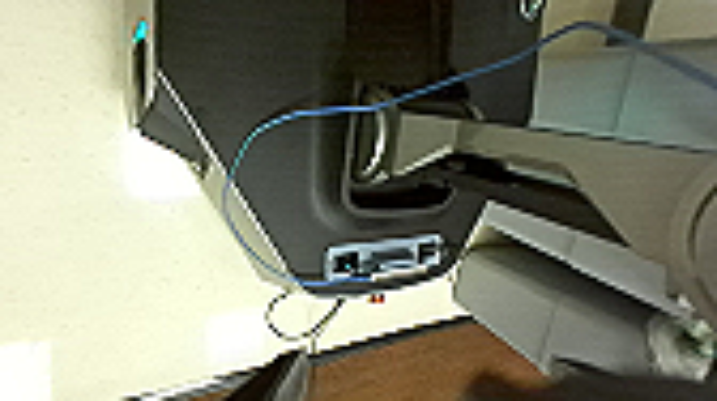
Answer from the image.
point 155,296 z distance from camera	80 centimeters
point 407,339/point 514,232 farther from lens	point 407,339
point 360,185 to point 642,228 depth separation	37 centimeters
point-to-point distance point 407,339–point 514,155	105 centimeters
point 87,40 camera distance	63 centimeters
point 514,155 range from camera	32 centimeters
point-to-point distance point 155,296–point 87,40	49 centimeters
